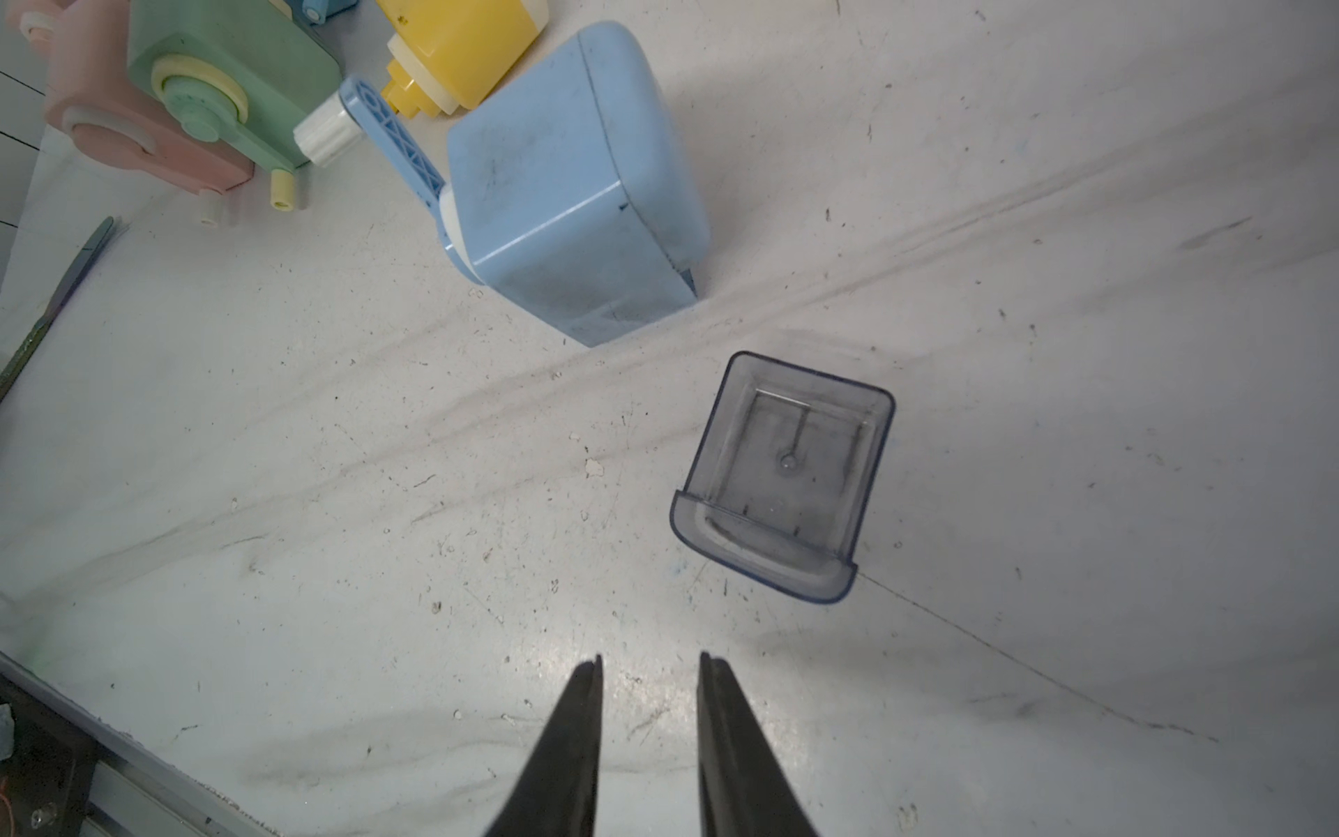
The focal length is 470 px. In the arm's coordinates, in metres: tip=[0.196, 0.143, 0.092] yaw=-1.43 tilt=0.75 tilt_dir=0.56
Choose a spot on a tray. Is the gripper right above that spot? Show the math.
Tray: pixel (786, 478)
Spot straight below the gripper: (729, 616)
Error right in the image ≈ 0.022 m
Error up in the image ≈ 0.046 m
Image right, in the arm's axes = (cos(yaw), sin(yaw)) = (cos(-1.43), sin(-1.43)) = (0.140, -0.990)
Image up, in the arm's axes = (-sin(yaw), cos(yaw)) = (0.990, 0.140)
Move = error right * image right + error up * image up = 0.022 * (0.140, -0.990) + 0.046 * (0.990, 0.140) = (0.049, -0.015) m
Goal = tip + move = (0.196, 0.143) + (0.049, -0.015) = (0.245, 0.128) m
Length of the move = sqrt(0.049^2 + (-0.015)^2) = 0.051 m
Lined up (within 0.02 m)? 0.051 >= 0.02, so no
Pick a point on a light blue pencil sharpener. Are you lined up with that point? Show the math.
Light blue pencil sharpener: pixel (573, 188)
Spot straight below the gripper: (729, 616)
Error right in the image ≈ -0.022 m
Error up in the image ≈ 0.110 m
Image right, in the arm's axes = (cos(yaw), sin(yaw)) = (cos(-1.43), sin(-1.43)) = (0.140, -0.990)
Image up, in the arm's axes = (-sin(yaw), cos(yaw)) = (0.990, 0.140)
Move = error right * image right + error up * image up = -0.022 * (0.140, -0.990) + 0.110 * (0.990, 0.140) = (0.106, 0.037) m
Goal = tip + move = (0.196, 0.143) + (0.106, 0.037) = (0.302, 0.180) m
Length of the move = sqrt(0.106^2 + 0.037^2) = 0.112 m
Lined up (within 0.02 m)? 0.112 >= 0.02, so no
